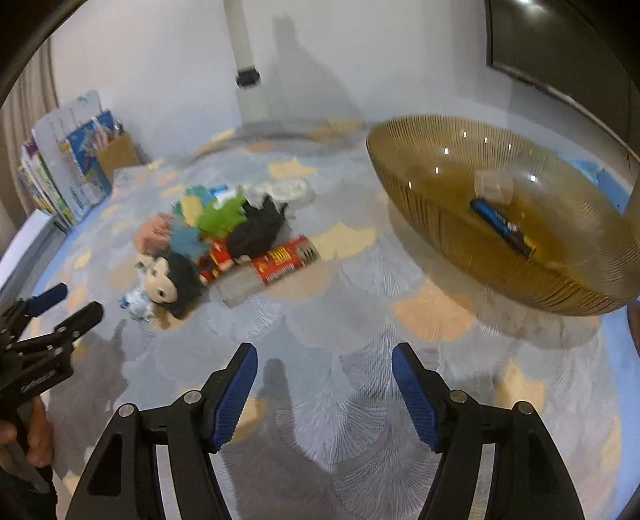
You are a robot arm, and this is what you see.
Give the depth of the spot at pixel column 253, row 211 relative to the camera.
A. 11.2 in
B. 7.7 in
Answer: B
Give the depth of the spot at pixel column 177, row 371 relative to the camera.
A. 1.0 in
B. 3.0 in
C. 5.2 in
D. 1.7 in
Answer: C
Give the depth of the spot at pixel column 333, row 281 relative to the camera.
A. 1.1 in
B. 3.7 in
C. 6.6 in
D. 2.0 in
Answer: C
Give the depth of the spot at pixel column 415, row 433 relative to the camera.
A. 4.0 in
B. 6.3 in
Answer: A
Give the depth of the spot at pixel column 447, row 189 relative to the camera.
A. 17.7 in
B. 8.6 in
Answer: B
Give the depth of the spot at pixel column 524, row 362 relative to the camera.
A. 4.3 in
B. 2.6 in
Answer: A
